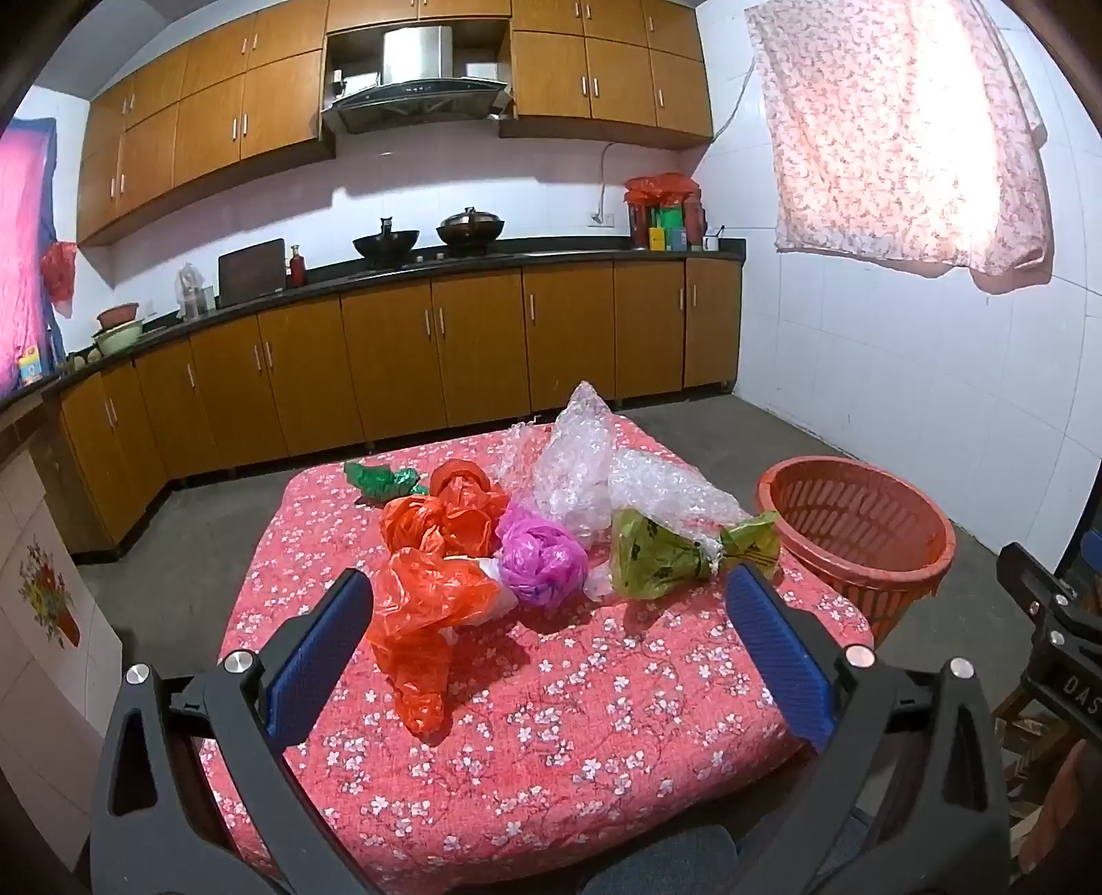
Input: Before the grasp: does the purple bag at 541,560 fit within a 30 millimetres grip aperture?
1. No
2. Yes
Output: 1.
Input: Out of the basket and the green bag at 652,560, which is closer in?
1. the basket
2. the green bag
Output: 2.
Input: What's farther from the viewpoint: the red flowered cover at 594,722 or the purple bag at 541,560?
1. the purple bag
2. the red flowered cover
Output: 1.
